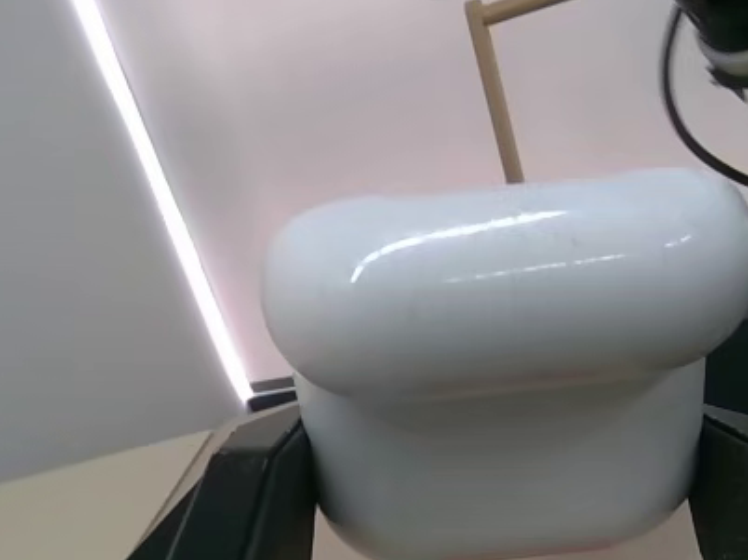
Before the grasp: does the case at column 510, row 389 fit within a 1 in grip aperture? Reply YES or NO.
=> NO.
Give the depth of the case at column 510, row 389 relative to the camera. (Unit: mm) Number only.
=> 77
